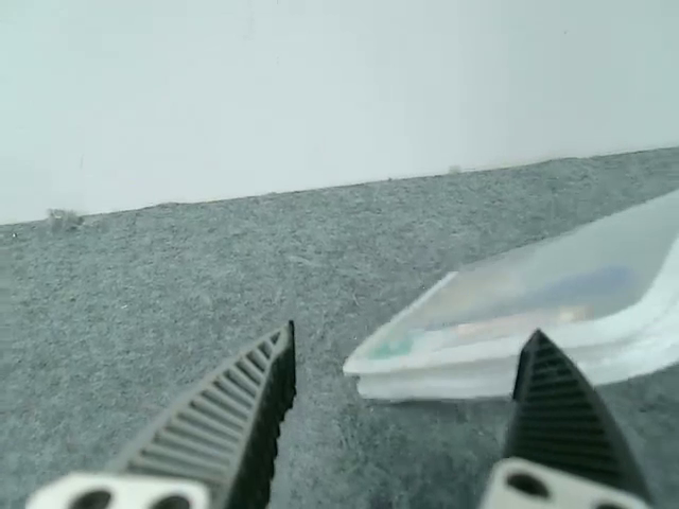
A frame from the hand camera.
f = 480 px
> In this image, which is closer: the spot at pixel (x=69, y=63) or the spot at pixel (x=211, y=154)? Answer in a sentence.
In the comparison between the spot at pixel (x=69, y=63) and the spot at pixel (x=211, y=154), the closer to the camera is the spot at pixel (x=69, y=63).
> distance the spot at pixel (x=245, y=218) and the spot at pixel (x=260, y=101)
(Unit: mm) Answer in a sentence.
The distance separating the spot at pixel (x=245, y=218) and the spot at pixel (x=260, y=101) is roughly 110 millimeters.
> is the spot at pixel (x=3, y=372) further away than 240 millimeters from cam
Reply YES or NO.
YES.
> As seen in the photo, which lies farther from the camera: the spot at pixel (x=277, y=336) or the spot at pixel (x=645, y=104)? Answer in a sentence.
Of the pair the spot at pixel (x=277, y=336) and the spot at pixel (x=645, y=104), the one farther out is the spot at pixel (x=645, y=104).
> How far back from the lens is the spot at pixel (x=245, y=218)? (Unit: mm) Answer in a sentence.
The camera depth at the spot at pixel (x=245, y=218) is 439 millimeters.
